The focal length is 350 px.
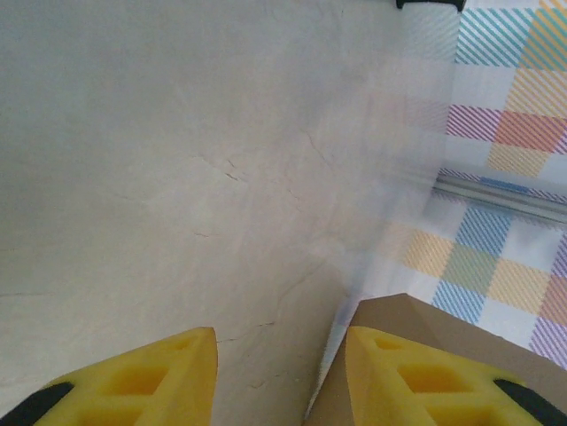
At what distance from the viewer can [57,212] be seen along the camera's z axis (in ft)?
0.30

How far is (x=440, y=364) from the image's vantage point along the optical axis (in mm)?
70

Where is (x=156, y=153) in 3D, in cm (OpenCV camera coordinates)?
(-3.9, -2.0, 11.1)

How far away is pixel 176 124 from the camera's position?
0.375 ft

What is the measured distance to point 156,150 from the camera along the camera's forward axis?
11.1 cm

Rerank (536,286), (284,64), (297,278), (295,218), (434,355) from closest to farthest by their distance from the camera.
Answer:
1. (434,355)
2. (284,64)
3. (295,218)
4. (297,278)
5. (536,286)

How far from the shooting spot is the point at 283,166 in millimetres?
181

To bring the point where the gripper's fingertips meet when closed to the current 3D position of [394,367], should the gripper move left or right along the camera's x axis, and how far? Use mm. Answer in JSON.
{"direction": "right", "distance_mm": 22}

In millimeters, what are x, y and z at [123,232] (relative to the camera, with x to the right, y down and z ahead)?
(-49, 6, 110)

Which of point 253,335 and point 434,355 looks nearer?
point 434,355

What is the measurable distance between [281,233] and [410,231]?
1.673 ft

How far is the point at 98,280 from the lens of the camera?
0.11 meters

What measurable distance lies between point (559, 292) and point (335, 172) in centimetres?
66.0

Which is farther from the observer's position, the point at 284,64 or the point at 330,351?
the point at 330,351

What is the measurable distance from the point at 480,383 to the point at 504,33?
1.669 feet

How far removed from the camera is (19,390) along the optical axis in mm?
97

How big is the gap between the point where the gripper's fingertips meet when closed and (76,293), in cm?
6.3

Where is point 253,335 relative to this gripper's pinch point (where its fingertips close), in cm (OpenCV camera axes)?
(-1.6, 4.0, 12.4)

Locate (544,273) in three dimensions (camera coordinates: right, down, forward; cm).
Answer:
(51.6, 11.6, 66.8)

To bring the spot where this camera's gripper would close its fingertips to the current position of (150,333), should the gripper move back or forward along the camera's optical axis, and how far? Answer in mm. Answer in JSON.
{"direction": "forward", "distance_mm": 43}

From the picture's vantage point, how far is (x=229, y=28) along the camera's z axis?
4.72 inches

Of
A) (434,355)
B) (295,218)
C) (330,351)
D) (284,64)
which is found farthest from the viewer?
(330,351)

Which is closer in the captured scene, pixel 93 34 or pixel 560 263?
pixel 93 34

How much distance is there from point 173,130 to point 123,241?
40 mm

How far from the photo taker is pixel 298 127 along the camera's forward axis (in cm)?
18.1

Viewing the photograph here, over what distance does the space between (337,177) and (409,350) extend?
7.27 inches

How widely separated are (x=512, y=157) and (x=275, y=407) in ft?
1.98
